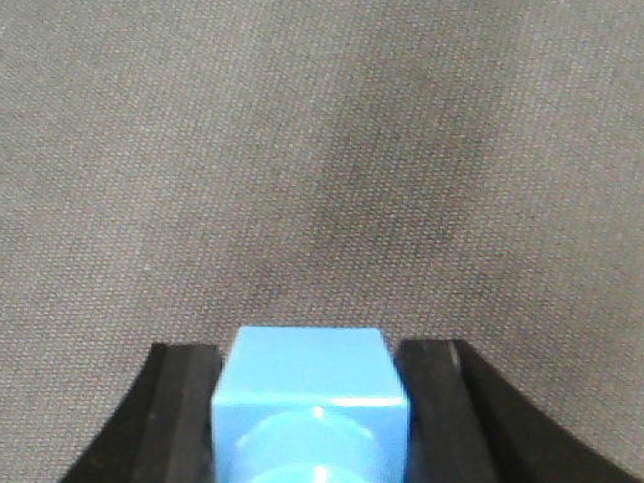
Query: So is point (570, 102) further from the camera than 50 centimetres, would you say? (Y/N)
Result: N
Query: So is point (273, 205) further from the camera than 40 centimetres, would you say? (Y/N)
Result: N
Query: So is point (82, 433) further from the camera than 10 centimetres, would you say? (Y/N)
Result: Y
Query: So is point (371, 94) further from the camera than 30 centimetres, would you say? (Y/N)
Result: N
